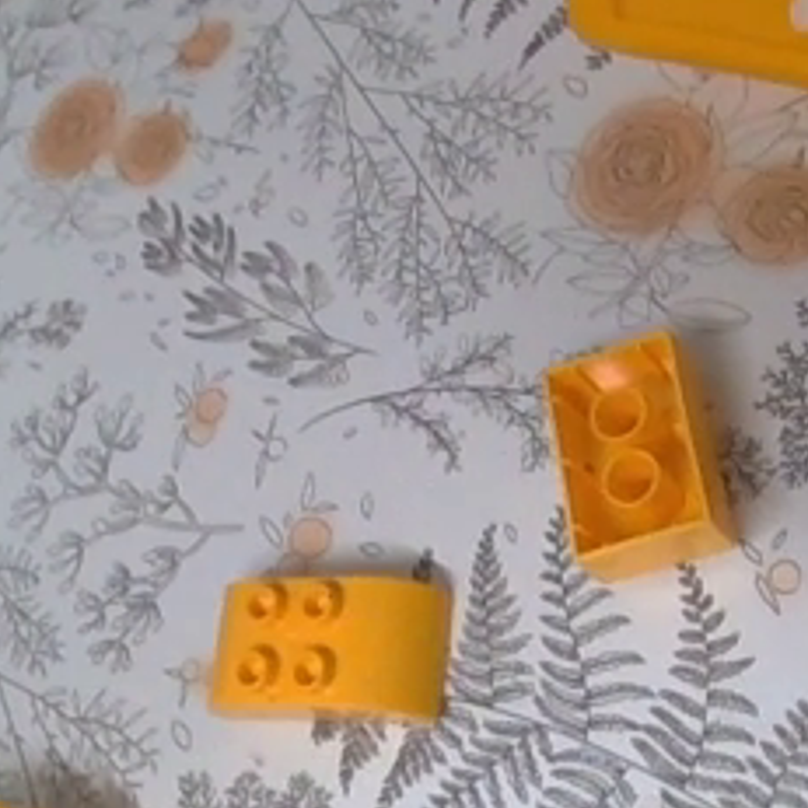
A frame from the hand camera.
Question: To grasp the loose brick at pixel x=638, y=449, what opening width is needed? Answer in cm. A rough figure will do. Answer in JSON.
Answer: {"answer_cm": 3}

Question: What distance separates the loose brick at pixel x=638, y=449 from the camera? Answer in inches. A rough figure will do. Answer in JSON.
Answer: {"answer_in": 12}

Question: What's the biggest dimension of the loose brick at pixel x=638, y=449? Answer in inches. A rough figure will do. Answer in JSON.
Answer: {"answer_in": 2}

